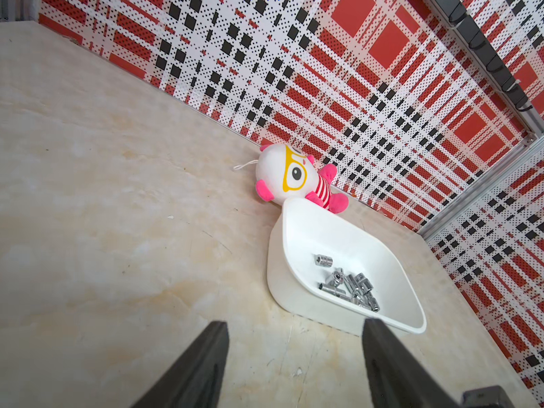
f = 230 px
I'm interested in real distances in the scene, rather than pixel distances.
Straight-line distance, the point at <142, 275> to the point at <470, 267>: 92.0 cm.
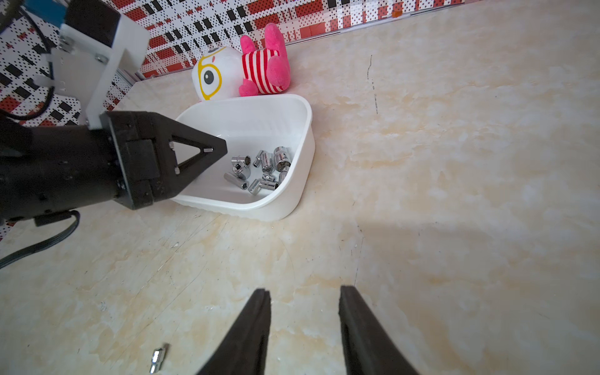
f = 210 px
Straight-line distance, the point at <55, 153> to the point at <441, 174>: 33.9 cm.
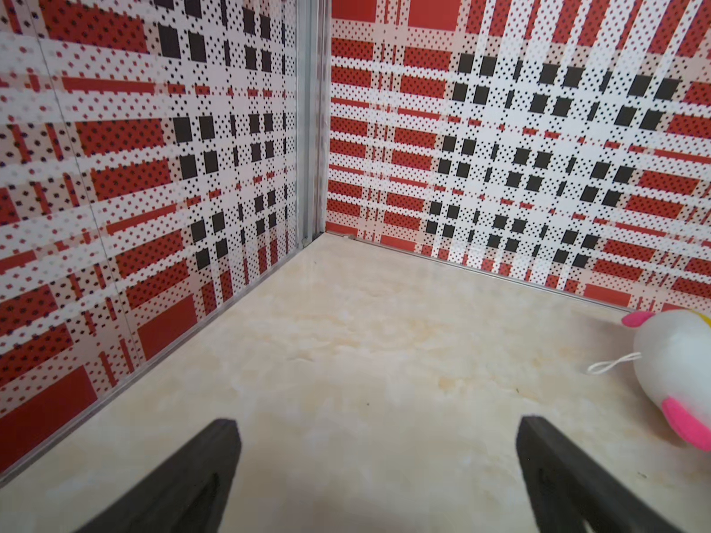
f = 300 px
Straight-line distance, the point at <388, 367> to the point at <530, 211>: 35.3 cm.
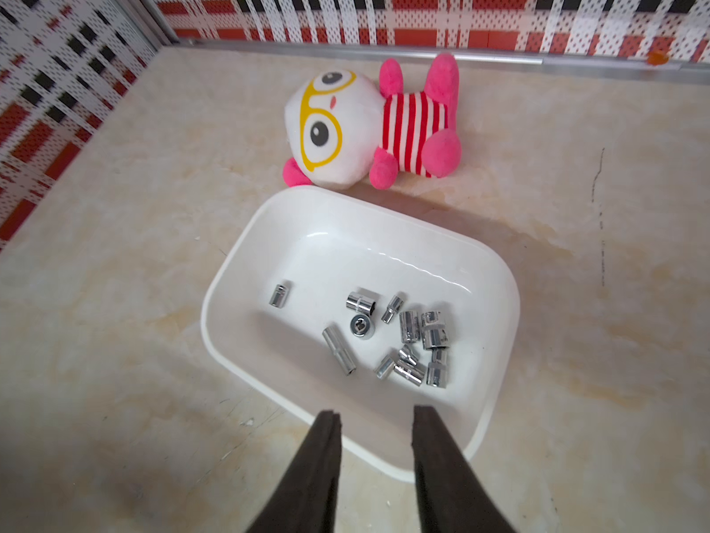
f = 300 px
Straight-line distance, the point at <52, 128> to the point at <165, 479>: 58.6 cm.
